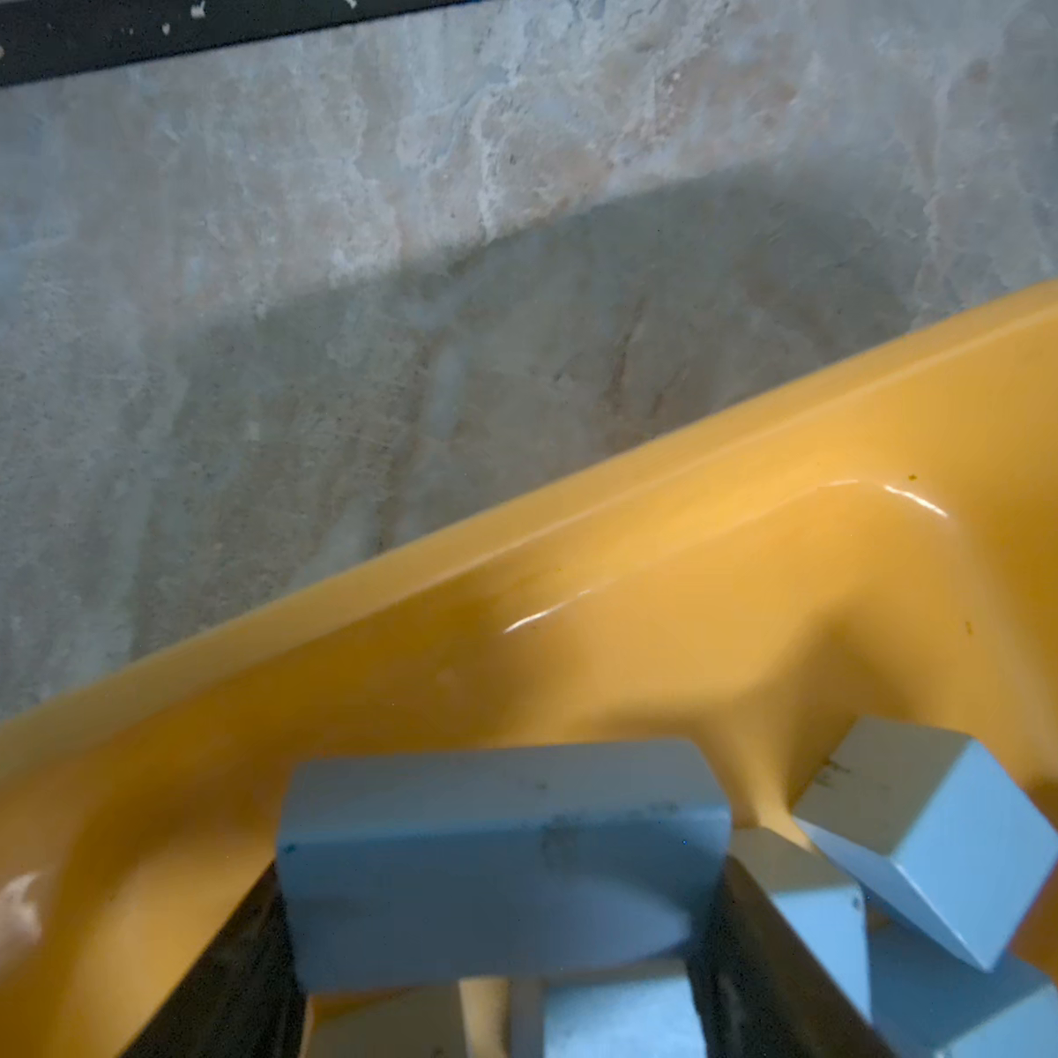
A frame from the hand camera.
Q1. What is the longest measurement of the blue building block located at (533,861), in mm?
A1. It comes to about 61mm.

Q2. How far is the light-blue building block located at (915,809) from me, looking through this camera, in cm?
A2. About 11.8cm from the camera.

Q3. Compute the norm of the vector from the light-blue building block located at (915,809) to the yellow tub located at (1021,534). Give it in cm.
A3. It's about 7.8cm.

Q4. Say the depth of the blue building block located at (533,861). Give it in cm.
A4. It's about 8.1cm away.

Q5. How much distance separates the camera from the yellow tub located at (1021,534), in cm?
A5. Somewhere near 15.0cm.

